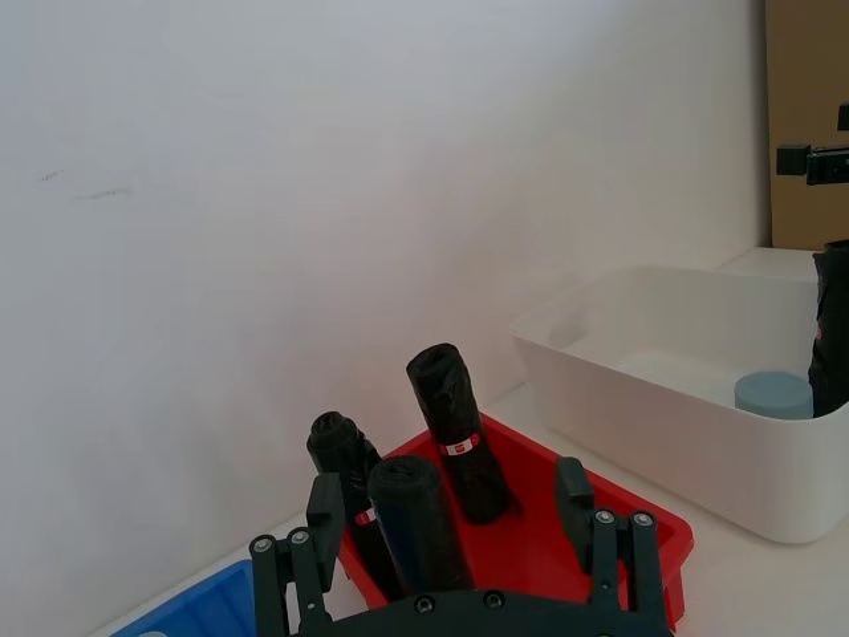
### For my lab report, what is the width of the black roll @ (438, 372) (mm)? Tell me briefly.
Somewhere near 38 millimetres.

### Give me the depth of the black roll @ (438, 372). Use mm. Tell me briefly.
Around 394 millimetres.

